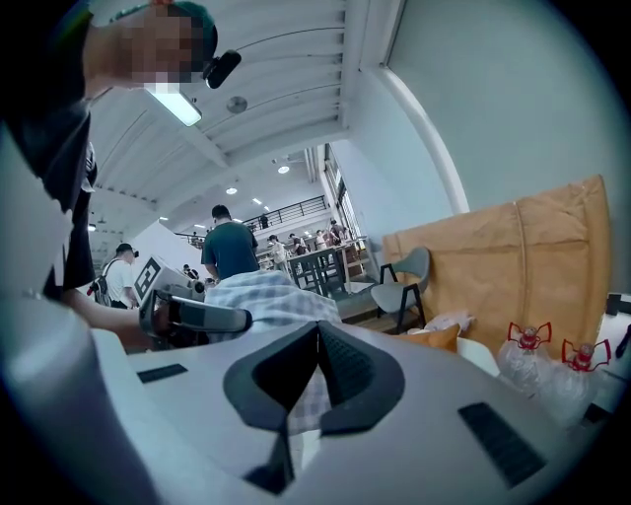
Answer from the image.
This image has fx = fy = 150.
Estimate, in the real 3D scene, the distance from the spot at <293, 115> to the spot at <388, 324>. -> 2.86 metres
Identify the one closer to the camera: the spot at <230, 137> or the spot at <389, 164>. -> the spot at <389, 164>
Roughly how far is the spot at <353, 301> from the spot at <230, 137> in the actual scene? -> 2.87 metres
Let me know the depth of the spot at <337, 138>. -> 1.99 metres
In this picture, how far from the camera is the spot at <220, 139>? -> 1.56 metres
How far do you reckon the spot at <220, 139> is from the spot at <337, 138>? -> 1.72 metres
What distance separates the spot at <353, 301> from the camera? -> 1.98 metres
